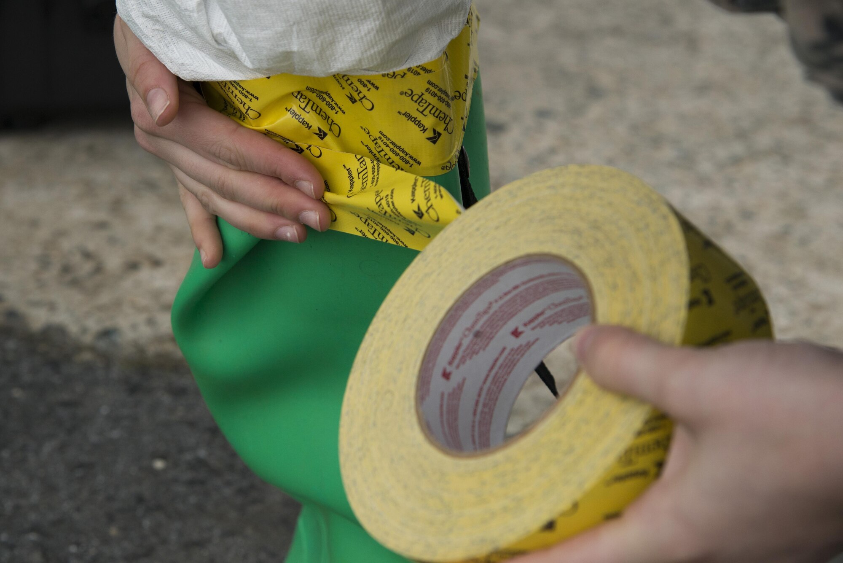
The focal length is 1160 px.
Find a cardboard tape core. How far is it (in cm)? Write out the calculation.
Position in the image: (495, 349)
Endpoints: (430, 438), (561, 259)
Size in pixels = √((561 − 430)² + (438 − 259)²) = 222 px
True size ≈ 7.7 cm
Distance from the camera = focal length × true size ÷ size in pixels = 1160 × 7.7 ÷ 222 = 40.2 cm
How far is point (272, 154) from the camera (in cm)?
41.2
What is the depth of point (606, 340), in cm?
32.3
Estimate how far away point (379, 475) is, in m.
0.36
